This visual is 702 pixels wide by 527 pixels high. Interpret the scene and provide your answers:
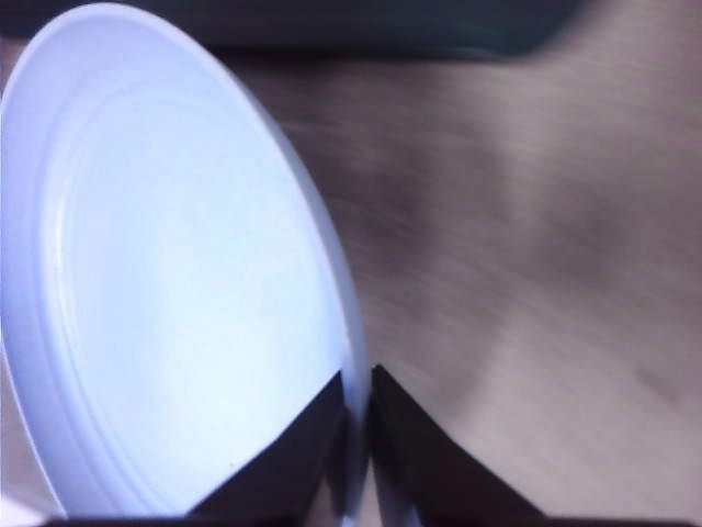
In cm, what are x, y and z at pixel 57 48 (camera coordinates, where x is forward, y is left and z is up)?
(14.9, 9.1, 6.4)

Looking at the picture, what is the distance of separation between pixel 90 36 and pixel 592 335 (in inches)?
6.64

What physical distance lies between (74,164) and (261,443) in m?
0.12

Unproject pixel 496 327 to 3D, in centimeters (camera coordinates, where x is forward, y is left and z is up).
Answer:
(15.9, -4.3, -2.1)

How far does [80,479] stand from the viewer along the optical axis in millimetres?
202

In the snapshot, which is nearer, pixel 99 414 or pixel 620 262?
pixel 620 262

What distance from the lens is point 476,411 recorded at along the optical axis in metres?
0.16

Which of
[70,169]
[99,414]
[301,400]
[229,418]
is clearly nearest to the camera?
[301,400]

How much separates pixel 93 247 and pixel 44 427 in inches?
3.22

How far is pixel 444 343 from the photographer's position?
16.5cm

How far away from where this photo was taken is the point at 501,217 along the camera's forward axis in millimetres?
155

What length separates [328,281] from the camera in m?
0.10

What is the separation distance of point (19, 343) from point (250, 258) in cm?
14.2

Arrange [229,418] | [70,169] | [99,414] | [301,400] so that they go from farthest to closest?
[99,414], [70,169], [229,418], [301,400]

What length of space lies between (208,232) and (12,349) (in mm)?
130

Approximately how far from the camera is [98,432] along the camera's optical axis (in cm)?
20.8

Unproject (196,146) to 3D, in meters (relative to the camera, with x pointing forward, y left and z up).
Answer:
(0.142, 0.047, 0.033)

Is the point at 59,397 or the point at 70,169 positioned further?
the point at 59,397

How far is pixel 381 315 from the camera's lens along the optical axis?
17.3 centimetres

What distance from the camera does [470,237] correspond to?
0.16 metres

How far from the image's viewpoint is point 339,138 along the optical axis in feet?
0.57

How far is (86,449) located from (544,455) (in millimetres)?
180

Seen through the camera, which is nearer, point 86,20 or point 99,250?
point 86,20
